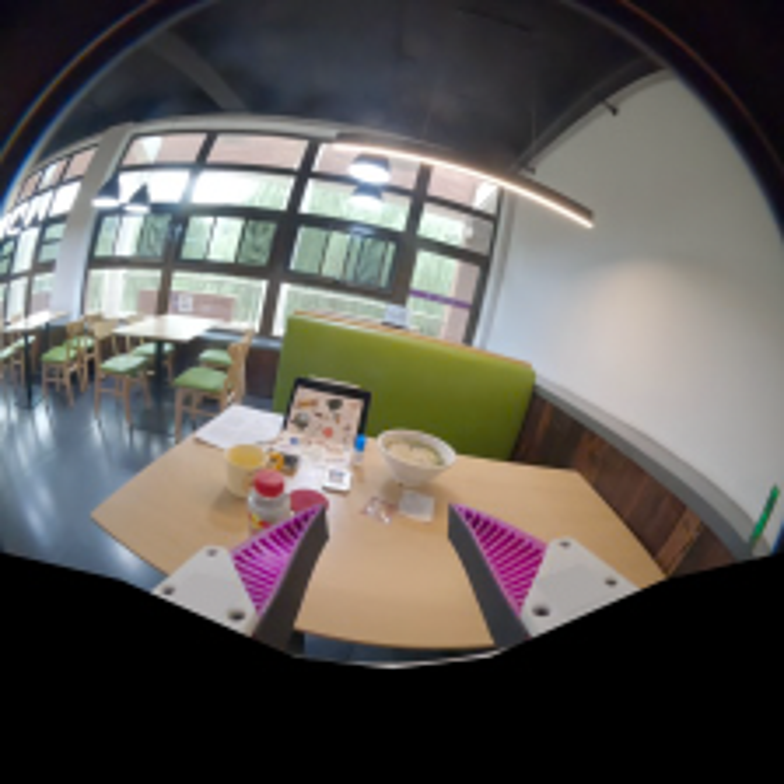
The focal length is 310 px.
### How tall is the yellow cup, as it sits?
The yellow cup stands 3.1 in high.

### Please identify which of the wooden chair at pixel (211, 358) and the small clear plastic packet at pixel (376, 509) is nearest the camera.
The wooden chair at pixel (211, 358) and the small clear plastic packet at pixel (376, 509) differ in depth, and the closer of them is the small clear plastic packet.

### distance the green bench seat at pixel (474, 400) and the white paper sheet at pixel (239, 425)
The white paper sheet at pixel (239, 425) lies at a distance from the green bench seat at pixel (474, 400) of about 44.0 in.

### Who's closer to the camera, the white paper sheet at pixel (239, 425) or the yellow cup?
Looking at the white paper sheet at pixel (239, 425) and the yellow cup, what sits nearer the lens is the yellow cup.

